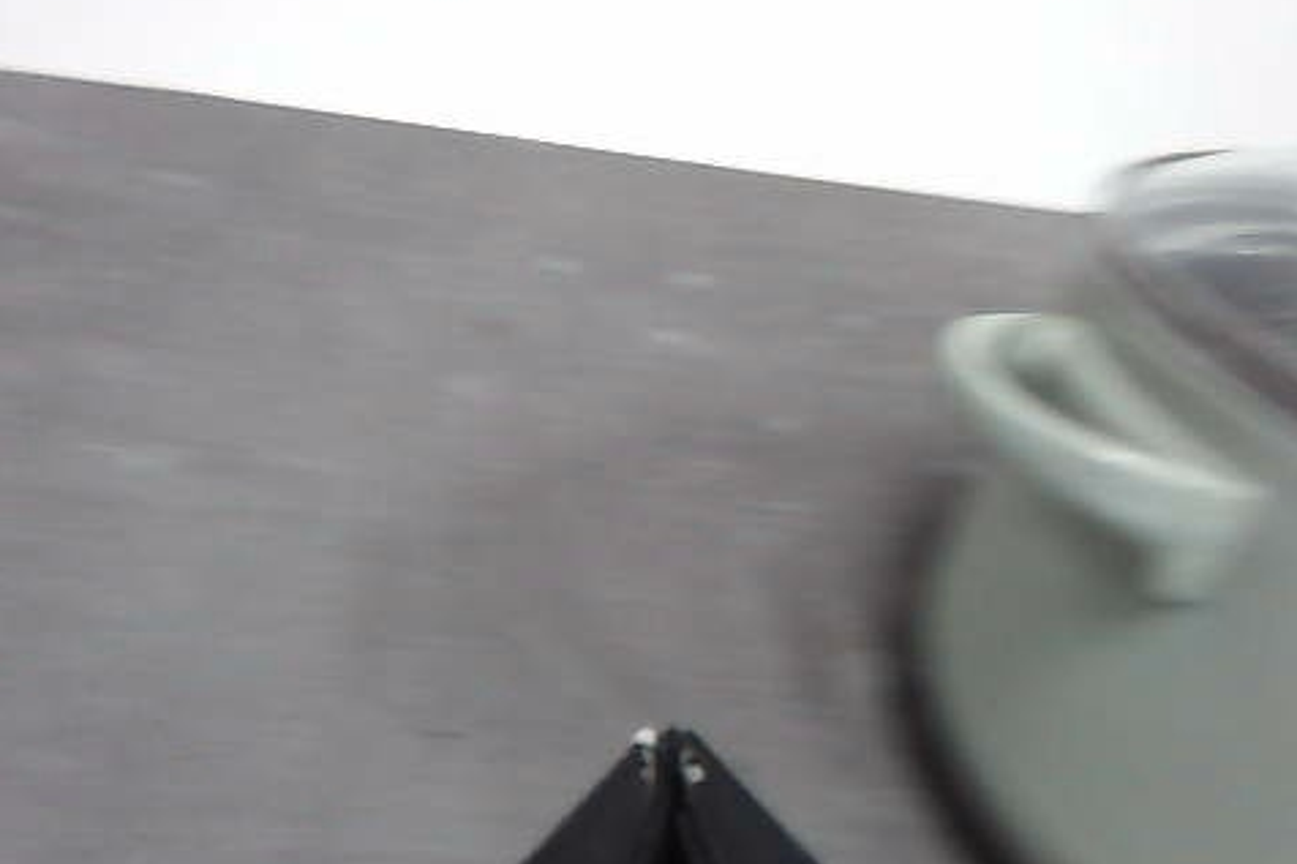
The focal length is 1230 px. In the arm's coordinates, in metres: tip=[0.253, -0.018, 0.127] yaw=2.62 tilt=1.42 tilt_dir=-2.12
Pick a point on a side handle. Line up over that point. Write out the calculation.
Side handle: pixel (1099, 445)
Spot straight below the gripper: below the image
Offset right in the image: about 0.074 m
Offset up in the image: about 0.091 m
Image right, in the arm's axes = (cos(yaw), sin(yaw)) = (cos(2.62), sin(2.62)) = (-0.867, 0.498)
Image up, in the arm's axes = (-sin(yaw), cos(yaw)) = (-0.498, -0.867)
Move = offset right * image right + offset up * image up = 0.074 * (-0.867, 0.498) + 0.091 * (-0.498, -0.867) = (-0.109, -0.042) m
New position = tip + move = (0.253, -0.018) + (-0.109, -0.042) = (0.144, -0.060) m
Distance to move = sqrt((-0.109)^2 + (-0.042)^2) = 0.117 m
Already lined up (within 0.02 m)? 0.117 >= 0.02, so no
